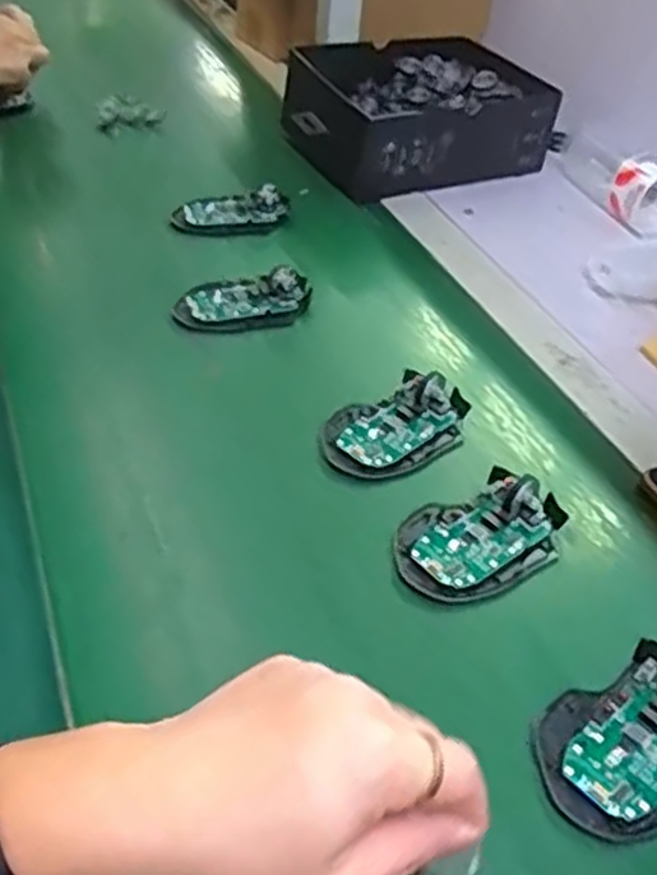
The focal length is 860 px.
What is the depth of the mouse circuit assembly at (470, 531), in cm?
52.8
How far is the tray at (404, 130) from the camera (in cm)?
93.0
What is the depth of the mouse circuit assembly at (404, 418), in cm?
60.3
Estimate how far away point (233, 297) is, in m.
0.705
